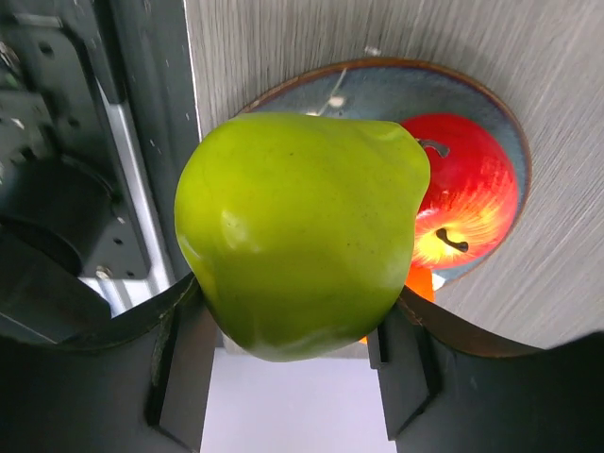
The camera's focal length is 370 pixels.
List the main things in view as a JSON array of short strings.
["green fruit or pepper", "red fruit", "orange object", "blue-grey plate", "grey wood-grain surface", "dark gripper fingers", "dark equipment"]
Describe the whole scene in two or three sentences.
A dark gripper holds a glossy green fruit or pepper close to the camera, above a blue-grey plate with a brown rim. Red fruit and something orange are partly visible behind it. The plate rests on a grey wood-grain surface, with dark equipment on the left.
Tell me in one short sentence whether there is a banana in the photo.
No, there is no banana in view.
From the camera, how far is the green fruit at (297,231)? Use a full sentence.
The green fruit at (297,231) appears at a camera distance of 8.6 centimetres.
